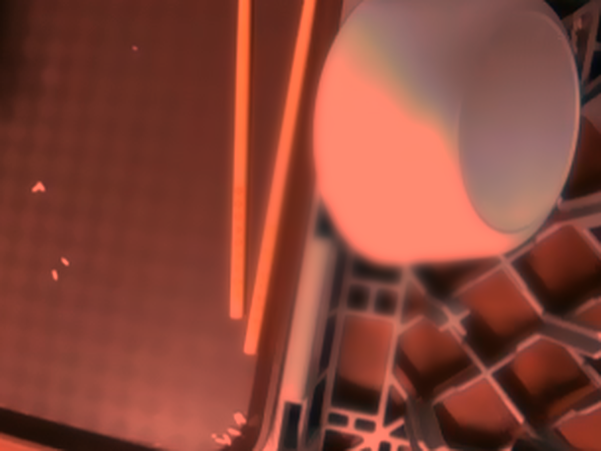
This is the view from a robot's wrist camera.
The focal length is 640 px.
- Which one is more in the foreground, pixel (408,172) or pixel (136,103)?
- pixel (408,172)
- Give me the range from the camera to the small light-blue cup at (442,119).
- 22.9 cm
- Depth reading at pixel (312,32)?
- 35.5 cm
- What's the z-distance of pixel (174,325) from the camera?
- 35.7 cm
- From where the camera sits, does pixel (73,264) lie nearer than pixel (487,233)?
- no
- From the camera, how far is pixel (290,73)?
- 35.7 cm
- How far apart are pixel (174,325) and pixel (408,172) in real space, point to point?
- 17.9 cm
